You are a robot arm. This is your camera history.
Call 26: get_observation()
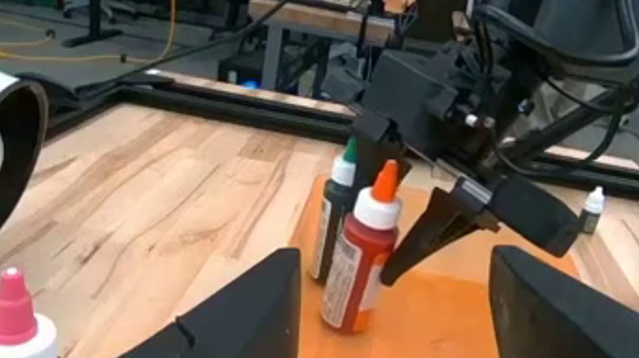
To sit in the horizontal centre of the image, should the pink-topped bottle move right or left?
Right
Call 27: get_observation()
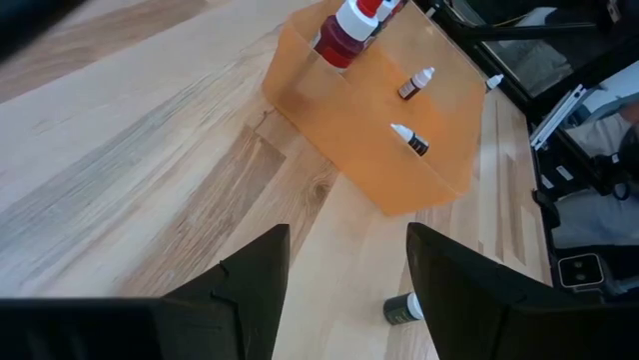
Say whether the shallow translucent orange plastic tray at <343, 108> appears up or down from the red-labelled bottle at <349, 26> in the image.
Down
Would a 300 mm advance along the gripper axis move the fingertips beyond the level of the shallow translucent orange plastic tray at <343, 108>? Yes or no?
Yes
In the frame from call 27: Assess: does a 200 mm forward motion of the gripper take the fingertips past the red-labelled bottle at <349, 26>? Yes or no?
Yes
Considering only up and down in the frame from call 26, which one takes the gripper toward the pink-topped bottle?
Down
